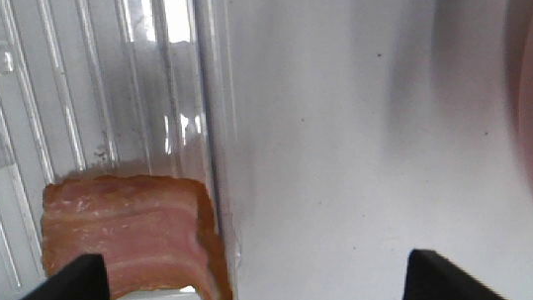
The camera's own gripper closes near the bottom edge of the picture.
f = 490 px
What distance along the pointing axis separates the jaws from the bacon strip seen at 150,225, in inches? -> Around 1.8 inches to go.
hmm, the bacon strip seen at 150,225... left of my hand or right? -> That's left.
